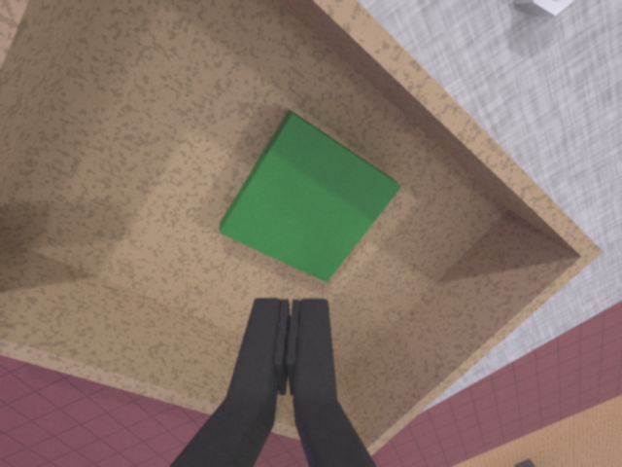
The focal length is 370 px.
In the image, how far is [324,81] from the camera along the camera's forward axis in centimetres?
13.4

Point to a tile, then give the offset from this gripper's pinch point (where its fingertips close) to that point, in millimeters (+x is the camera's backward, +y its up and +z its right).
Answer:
(307,199), offset (-33, 39, 4)

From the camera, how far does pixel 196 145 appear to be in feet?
0.448

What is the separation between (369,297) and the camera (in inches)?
7.43

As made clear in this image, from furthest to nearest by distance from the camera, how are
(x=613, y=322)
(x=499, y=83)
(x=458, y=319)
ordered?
(x=613, y=322) > (x=458, y=319) > (x=499, y=83)

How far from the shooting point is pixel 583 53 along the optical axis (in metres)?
0.150

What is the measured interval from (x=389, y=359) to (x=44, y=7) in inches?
7.50

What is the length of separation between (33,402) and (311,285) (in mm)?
156

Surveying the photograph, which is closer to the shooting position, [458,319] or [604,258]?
[458,319]

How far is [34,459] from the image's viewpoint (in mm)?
208

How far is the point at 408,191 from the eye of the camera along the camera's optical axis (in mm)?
163

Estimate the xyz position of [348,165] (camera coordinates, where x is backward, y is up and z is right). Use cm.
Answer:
(-14.2, 2.6, 1.5)

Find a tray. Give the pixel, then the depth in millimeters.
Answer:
(173, 154), 136 millimeters

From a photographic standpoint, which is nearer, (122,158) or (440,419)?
(122,158)

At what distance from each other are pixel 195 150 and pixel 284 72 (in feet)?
0.142

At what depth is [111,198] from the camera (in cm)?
14.0

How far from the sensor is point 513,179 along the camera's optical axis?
11.8cm

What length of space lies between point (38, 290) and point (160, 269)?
43 mm

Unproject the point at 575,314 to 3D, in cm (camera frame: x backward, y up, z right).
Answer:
(-23.2, -5.2, 16.9)
